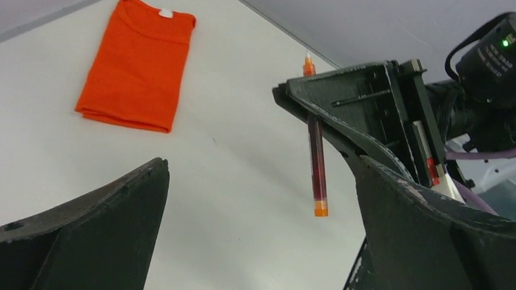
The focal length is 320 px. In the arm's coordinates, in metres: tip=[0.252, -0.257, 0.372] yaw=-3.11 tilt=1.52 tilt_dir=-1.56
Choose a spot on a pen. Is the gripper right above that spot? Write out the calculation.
Pen: at (315, 163)
Spot straight below the gripper: (192, 288)
Offset right in the image ≈ 0.054 m
Offset up in the image ≈ 0.035 m
Image right, in the arm's axes = (cos(yaw), sin(yaw)) = (cos(-3.11), sin(-3.11)) = (-1.000, -0.032)
Image up, in the arm's axes = (-sin(yaw), cos(yaw)) = (0.032, -1.000)
Move = offset right × image right + offset up × image up = 0.054 × (-1.000, -0.032) + 0.035 × (0.032, -1.000) = (-0.053, -0.037) m
Goal = tip + move = (0.252, -0.257) + (-0.053, -0.037) = (0.199, -0.294) m
Distance to move = √((-0.053)² + (-0.037)²) = 0.065 m
Lined up (within 0.02 m)? 0.065 ≥ 0.02, so no
